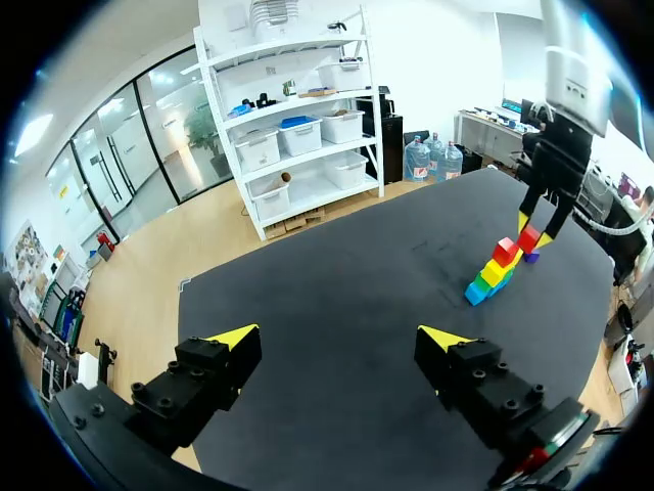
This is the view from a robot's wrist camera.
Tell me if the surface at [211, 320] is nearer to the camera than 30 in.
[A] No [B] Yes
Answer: [B]
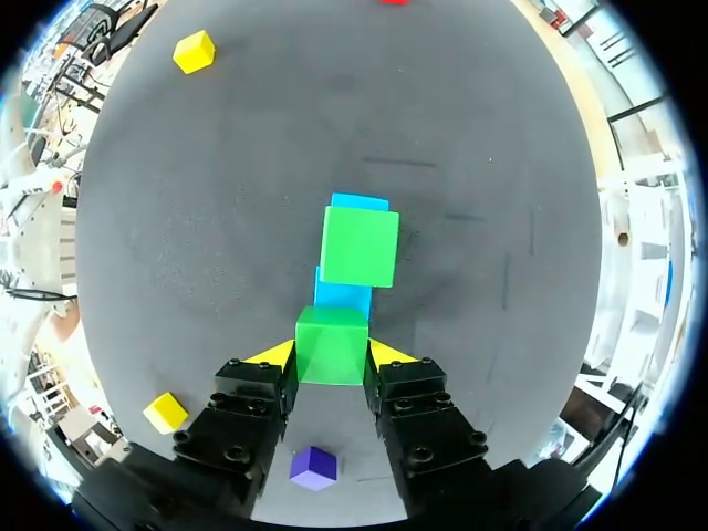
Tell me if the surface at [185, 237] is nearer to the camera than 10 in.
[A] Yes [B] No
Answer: [A]
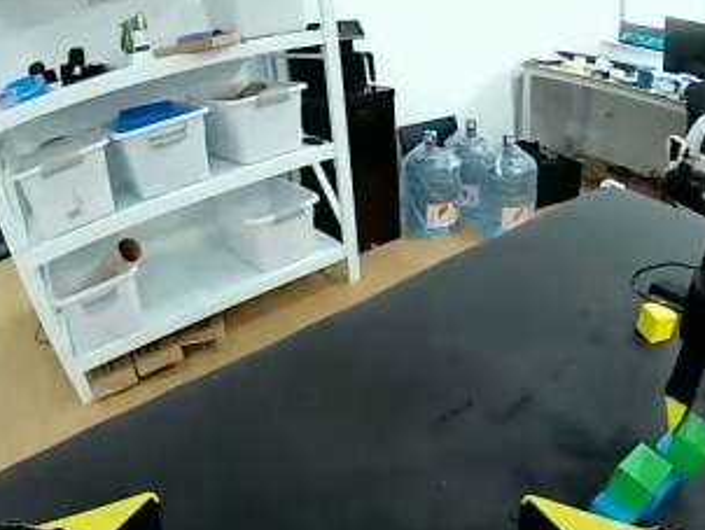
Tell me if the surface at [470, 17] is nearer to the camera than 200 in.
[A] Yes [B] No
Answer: [A]
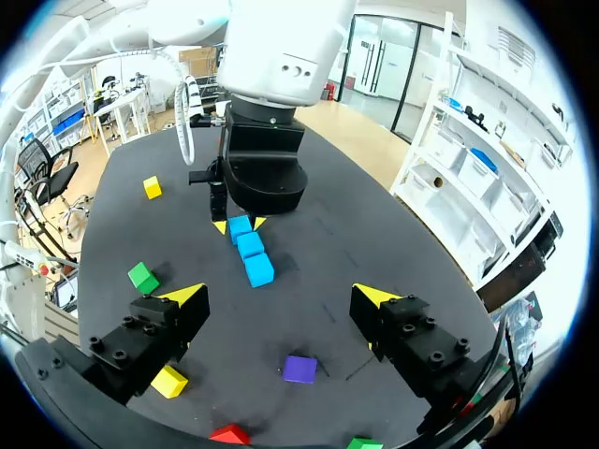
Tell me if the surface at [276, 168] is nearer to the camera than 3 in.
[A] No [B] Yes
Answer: [A]
